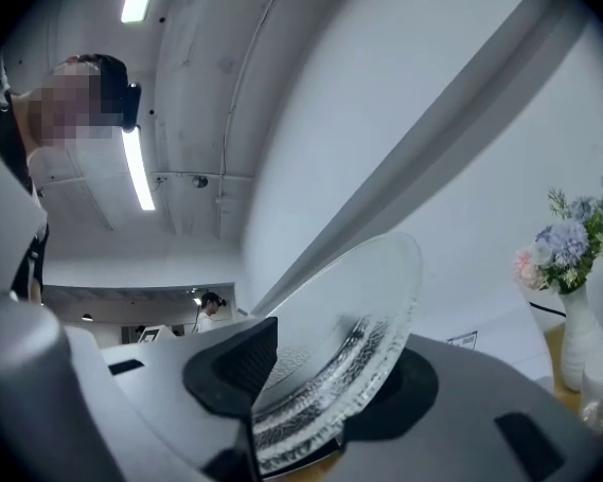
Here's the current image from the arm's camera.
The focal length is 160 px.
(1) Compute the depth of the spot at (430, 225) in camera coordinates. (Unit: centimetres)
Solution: 47.9cm.
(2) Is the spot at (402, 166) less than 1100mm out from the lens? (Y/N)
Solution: Y.
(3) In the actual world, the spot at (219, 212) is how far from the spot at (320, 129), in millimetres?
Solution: 2326mm.
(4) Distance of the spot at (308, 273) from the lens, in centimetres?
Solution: 120.1cm.
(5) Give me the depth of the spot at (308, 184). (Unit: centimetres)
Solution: 90.6cm.
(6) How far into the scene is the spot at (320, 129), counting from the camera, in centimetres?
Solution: 79.9cm.
